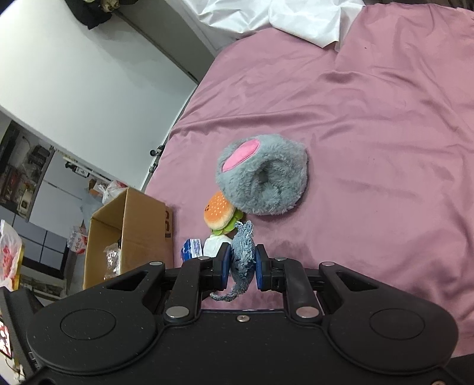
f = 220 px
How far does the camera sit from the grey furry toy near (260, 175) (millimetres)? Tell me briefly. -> It's about 198 mm away.
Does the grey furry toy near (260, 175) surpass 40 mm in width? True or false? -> True
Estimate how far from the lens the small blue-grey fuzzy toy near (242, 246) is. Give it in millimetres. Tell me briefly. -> Close to 130 mm.
